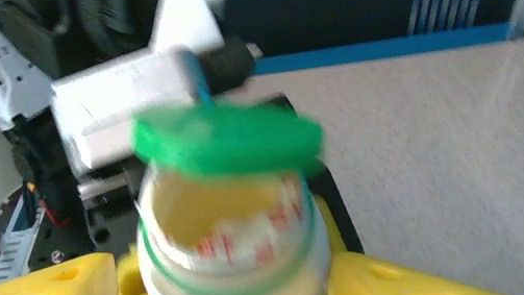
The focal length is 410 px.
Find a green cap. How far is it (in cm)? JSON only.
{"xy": [227, 139], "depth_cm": 7.2}
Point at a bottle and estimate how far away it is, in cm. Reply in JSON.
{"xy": [233, 248], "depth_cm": 8.3}
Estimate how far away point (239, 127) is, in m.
0.080
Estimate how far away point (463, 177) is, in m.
0.476
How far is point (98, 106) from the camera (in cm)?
10.6
